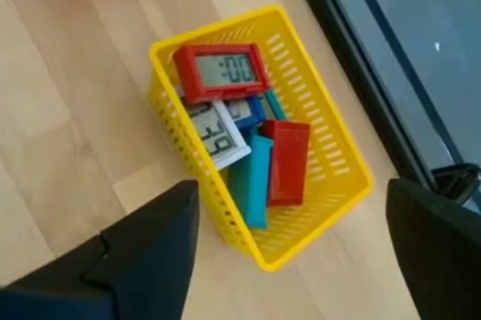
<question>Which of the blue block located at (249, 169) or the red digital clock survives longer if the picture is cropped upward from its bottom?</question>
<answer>the red digital clock</answer>
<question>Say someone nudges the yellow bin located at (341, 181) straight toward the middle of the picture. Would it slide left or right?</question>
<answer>left</answer>
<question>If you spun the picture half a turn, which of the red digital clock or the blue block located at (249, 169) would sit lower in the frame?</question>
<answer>the red digital clock</answer>
